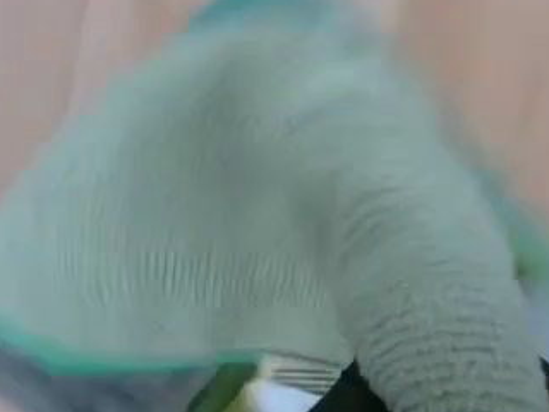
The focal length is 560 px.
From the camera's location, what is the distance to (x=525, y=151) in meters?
0.291

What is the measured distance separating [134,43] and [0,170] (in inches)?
3.06

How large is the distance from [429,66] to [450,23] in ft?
0.085

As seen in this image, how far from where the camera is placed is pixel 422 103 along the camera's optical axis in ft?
0.926

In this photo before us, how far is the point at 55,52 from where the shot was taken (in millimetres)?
262

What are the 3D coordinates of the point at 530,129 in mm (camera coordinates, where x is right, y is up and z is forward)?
(142, 43, 291)

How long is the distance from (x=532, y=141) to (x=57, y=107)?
0.235 m

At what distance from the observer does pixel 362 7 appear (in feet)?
0.915

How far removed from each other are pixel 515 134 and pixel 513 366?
0.255m

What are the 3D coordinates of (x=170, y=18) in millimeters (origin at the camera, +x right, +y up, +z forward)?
(-45, 84, 268)

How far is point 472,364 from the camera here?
6.3cm

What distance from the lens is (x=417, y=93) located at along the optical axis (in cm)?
28.2

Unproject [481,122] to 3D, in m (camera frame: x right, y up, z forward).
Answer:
(0.111, 0.045, 0.287)

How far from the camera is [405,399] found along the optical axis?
0.211ft

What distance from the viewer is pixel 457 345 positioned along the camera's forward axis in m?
0.065

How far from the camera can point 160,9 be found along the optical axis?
0.876 ft
